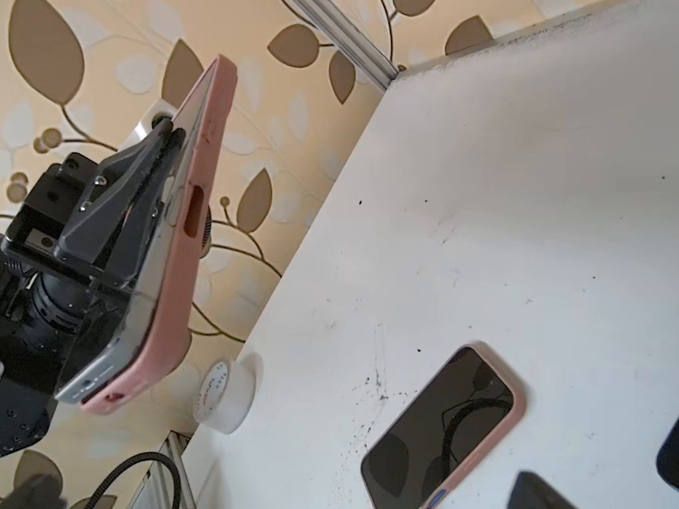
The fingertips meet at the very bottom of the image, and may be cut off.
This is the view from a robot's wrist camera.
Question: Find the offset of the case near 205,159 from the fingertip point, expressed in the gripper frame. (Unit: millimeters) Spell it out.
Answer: left by twenty-seven millimetres, then up by thirty-seven millimetres, then forward by one hundred six millimetres

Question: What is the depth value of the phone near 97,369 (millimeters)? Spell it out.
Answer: one hundred forty millimetres

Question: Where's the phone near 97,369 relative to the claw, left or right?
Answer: left

